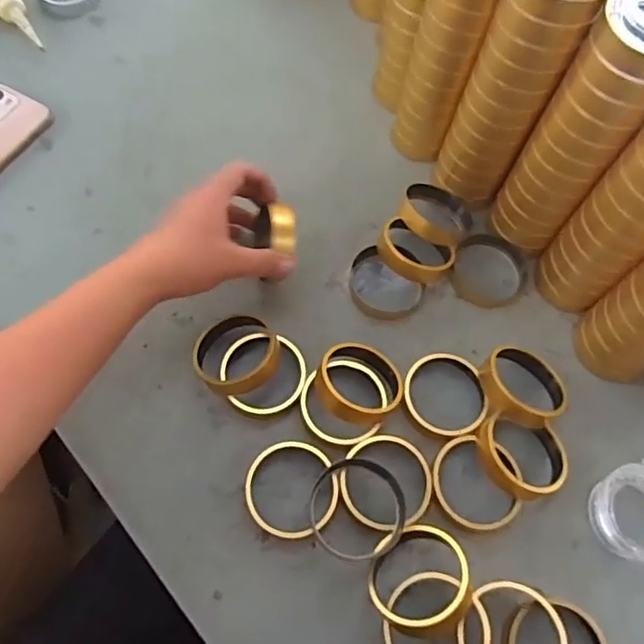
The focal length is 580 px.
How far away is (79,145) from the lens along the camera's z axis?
582 millimetres

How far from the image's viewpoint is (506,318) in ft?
1.757

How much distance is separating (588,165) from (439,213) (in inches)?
5.67

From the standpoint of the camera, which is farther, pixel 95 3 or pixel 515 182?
pixel 95 3

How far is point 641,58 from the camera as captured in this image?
0.370 meters

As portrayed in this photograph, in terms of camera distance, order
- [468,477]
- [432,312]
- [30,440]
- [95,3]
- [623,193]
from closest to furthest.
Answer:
1. [30,440]
2. [623,193]
3. [468,477]
4. [432,312]
5. [95,3]

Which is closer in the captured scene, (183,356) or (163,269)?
(163,269)

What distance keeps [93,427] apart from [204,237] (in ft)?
0.577

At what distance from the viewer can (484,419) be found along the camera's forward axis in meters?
0.467

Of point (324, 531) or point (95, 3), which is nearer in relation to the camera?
point (324, 531)

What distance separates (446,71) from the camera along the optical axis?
0.514 m

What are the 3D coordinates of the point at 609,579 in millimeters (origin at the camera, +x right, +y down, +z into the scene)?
(216, 192, 449)

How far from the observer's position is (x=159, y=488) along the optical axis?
1.482 feet

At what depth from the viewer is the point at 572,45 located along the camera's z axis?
40.7 centimetres

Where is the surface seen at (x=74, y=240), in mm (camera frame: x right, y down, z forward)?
(-225, -74, 520)

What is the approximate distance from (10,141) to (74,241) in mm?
145

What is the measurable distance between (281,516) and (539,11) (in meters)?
0.405

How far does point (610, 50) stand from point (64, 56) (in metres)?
0.562

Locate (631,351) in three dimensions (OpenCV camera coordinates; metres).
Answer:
(0.251, 0.023, 0.479)

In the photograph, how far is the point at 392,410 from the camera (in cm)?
46.6

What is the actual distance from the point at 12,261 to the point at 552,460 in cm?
47.7

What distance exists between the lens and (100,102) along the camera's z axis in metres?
0.608

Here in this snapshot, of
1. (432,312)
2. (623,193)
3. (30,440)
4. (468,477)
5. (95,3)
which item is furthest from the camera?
(95,3)
